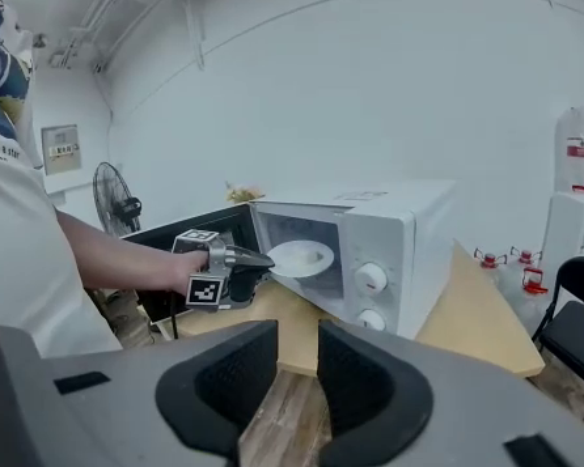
> 0.5 m — is the microwave at pixel (369, 240) closer than that to the camera?
yes
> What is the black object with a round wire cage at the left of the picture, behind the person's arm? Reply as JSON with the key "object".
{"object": "fan"}
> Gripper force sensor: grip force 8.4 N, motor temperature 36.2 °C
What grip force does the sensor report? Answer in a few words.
8.4 N
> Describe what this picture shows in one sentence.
A person uses a hand-held gripper with square black-and-white markers to hold a white plate at the open door of a white microwave on a wooden table.
> Does pixel (440, 165) lie beyond 0.4 m of the camera?
yes
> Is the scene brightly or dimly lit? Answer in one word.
Brightly
